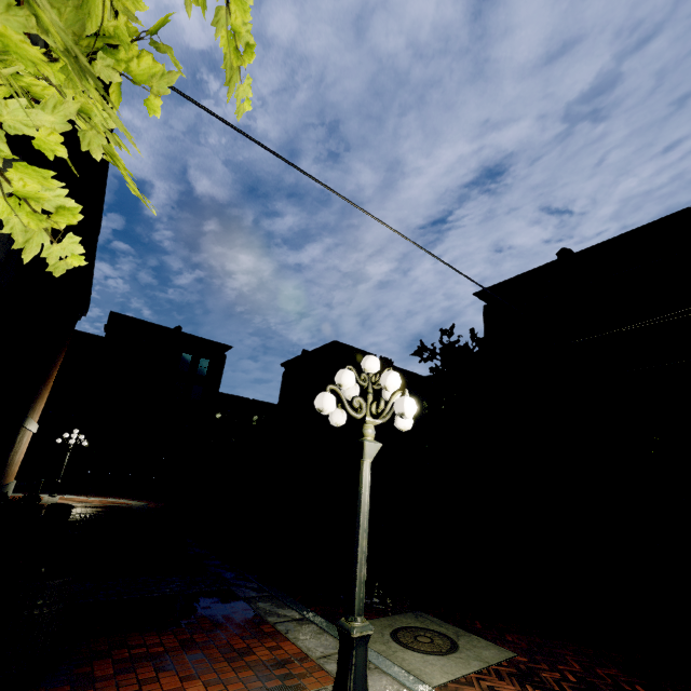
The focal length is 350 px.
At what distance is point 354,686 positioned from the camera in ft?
10.5

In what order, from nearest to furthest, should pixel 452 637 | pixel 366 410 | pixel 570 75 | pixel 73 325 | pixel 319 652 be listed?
pixel 366 410 → pixel 319 652 → pixel 452 637 → pixel 73 325 → pixel 570 75

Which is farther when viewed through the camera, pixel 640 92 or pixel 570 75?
pixel 570 75

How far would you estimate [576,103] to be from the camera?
7725 cm

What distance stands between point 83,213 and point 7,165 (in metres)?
6.78

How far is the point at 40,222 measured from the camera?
3.49 ft

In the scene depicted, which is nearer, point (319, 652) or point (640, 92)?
point (319, 652)

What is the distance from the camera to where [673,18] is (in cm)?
6334

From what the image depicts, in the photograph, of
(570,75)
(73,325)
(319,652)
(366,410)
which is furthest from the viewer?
(570,75)

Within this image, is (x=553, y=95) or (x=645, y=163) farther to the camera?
(x=553, y=95)

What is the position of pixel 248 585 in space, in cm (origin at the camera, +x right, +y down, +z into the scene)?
(-199, 495, 712)

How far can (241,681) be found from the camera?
12.8 ft

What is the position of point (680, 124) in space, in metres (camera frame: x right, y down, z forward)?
(64.04, -42.18, 66.00)

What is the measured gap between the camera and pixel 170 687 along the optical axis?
3.68m

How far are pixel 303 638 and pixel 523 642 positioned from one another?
383cm

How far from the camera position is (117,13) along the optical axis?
6086mm

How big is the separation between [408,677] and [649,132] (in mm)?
100645

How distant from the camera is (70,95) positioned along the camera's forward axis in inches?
35.9

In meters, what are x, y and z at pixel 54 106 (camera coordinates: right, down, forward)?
(-0.76, -0.62, 0.90)

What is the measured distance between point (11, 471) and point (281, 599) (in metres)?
15.9

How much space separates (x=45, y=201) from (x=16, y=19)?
17.2 inches

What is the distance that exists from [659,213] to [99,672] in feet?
324

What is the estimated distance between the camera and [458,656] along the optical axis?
16.9 feet
